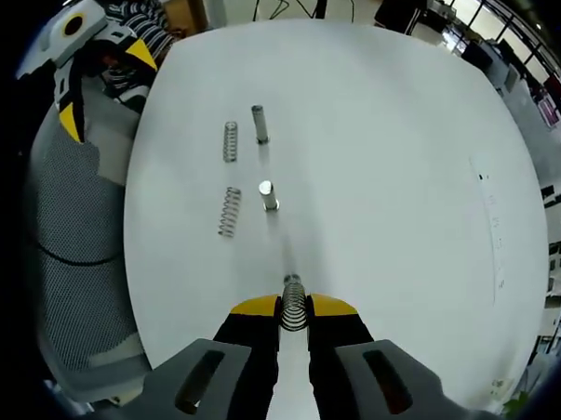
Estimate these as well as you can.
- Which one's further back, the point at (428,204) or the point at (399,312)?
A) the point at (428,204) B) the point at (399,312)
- A)
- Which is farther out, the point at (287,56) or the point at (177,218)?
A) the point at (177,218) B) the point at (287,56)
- B)
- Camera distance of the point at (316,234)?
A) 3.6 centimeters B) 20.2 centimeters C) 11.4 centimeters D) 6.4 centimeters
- B)
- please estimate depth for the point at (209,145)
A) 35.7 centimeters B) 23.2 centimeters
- B)
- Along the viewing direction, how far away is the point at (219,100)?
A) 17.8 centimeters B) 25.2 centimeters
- B)
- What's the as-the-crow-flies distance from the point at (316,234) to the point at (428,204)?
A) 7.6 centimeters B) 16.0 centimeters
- B)
